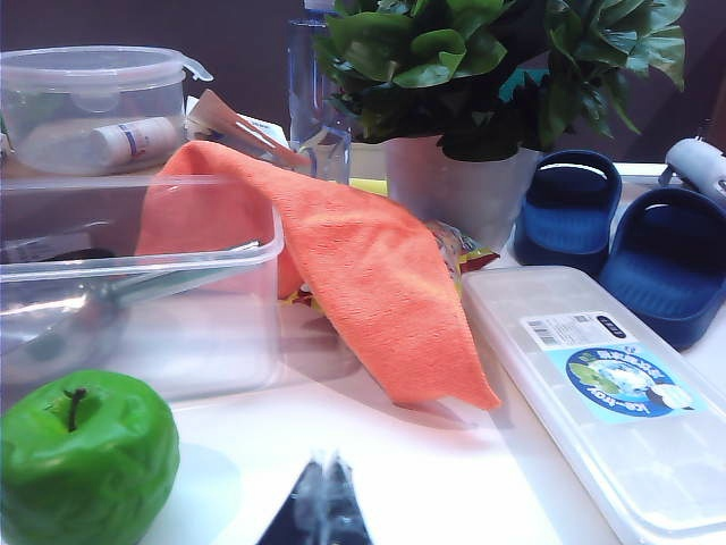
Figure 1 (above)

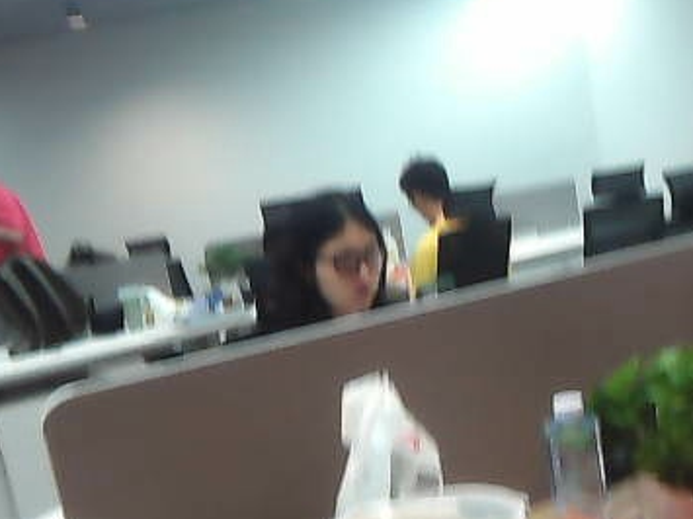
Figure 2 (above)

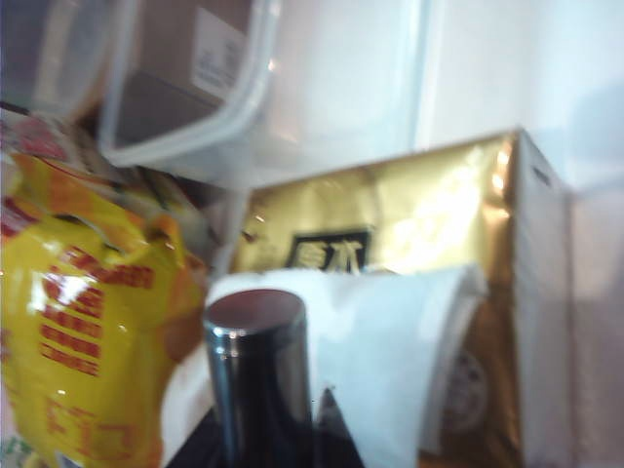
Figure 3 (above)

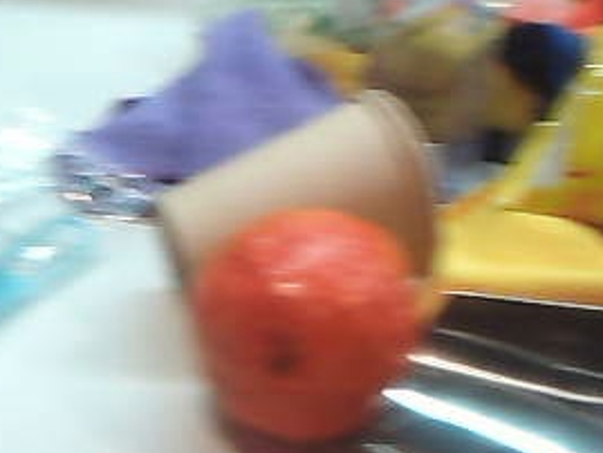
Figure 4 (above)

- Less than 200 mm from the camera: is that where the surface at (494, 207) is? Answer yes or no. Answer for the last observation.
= No.
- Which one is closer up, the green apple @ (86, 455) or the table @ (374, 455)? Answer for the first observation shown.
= green apple
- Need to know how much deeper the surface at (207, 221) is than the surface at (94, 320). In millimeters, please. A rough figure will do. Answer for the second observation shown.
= 1399
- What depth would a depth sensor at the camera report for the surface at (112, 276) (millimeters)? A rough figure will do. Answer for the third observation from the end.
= 4284
